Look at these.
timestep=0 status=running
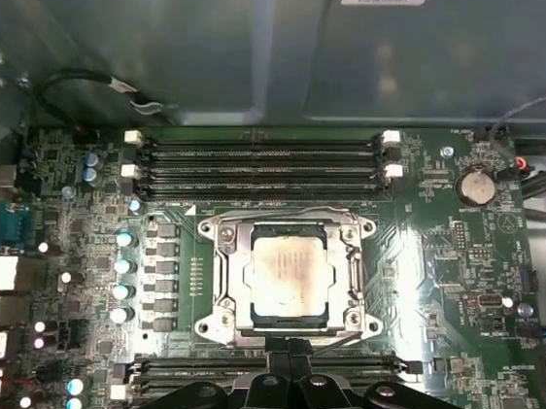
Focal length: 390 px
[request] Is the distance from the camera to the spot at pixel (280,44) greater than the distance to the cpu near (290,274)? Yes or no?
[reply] No.
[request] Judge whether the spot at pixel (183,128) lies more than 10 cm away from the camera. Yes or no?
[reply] Yes.
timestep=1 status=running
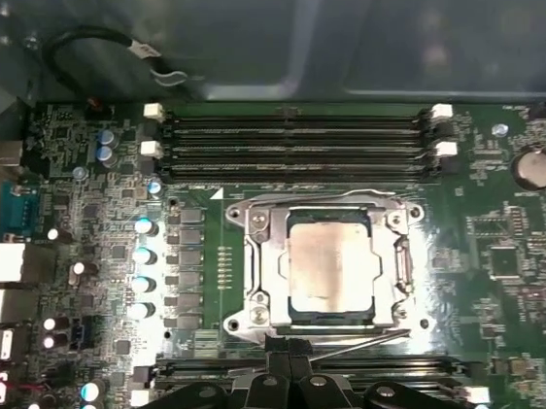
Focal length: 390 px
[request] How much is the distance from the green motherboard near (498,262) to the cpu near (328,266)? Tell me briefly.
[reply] Just about 9.1 cm.
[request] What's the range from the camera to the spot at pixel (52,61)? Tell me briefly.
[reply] That's 16.5 cm.
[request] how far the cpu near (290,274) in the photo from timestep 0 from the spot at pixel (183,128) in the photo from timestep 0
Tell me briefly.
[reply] I'd say 11.1 cm.
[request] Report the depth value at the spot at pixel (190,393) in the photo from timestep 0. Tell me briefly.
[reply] About 10.4 cm.
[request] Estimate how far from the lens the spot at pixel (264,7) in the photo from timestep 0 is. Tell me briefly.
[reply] About 14.5 cm from the camera.
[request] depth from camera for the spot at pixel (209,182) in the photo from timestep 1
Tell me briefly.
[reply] I'd say 20.4 cm.
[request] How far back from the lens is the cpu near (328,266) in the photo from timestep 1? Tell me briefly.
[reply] Estimated at 19.0 cm.
